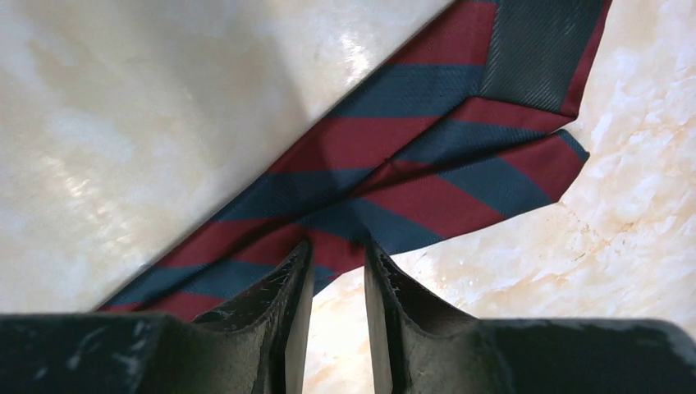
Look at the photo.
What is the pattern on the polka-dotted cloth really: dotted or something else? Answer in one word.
Striped

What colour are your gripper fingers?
My gripper fingers are black.

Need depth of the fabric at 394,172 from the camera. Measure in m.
Looks like 0.148 m.

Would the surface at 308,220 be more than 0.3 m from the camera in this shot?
nope

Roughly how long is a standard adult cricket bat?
Just under one metre

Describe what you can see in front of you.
A folded piece of striped cloth in dark red and navy lies diagonally on a pale, mottled surface that looks like marble or stone. My two black gripper fingers reach in from the bottom of the view, close to the cloth.

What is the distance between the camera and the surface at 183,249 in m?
That's 0.145 m.

